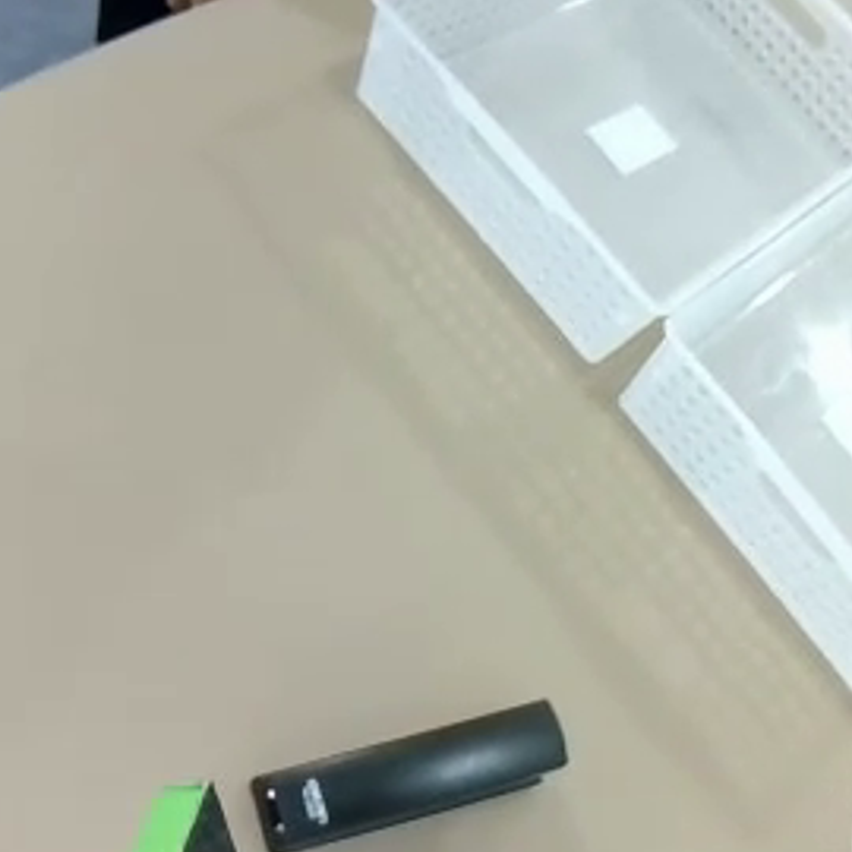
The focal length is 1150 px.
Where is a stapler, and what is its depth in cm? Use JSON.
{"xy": [405, 777], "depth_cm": 41.5}
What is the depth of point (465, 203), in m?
0.57
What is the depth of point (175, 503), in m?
0.47
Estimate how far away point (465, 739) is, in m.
0.43
